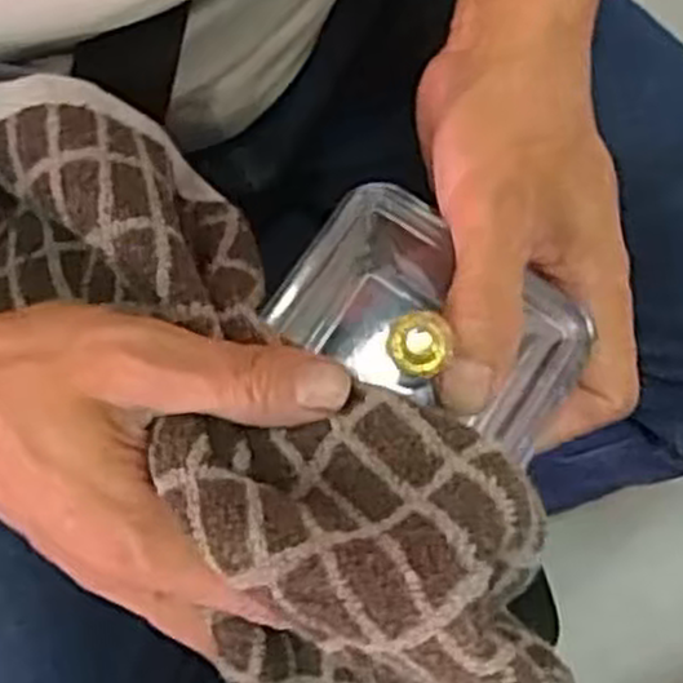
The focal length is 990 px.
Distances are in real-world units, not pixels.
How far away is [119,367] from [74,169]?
0.074 m

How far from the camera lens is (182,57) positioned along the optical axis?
0.366 meters

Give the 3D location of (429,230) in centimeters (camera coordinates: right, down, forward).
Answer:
(2.8, -3.6, 31.6)

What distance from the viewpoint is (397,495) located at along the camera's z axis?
10.23 inches

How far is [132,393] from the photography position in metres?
0.269

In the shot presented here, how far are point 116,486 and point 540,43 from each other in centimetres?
17.8

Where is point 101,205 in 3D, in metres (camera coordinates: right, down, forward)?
(-0.073, -0.041, 0.295)

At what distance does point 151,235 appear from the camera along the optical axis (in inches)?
11.53

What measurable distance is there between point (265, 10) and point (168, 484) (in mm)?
207

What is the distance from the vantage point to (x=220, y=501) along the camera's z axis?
259 mm

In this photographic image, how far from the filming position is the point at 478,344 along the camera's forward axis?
0.281 meters

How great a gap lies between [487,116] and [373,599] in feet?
0.458

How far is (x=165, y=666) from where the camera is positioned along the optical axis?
462mm

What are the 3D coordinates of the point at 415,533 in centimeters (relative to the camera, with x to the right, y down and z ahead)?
(1.7, 4.5, 24.8)

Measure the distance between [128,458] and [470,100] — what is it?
5.68 inches

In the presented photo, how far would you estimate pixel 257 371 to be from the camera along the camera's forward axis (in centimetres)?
27.4

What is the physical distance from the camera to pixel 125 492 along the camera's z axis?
27.1 centimetres
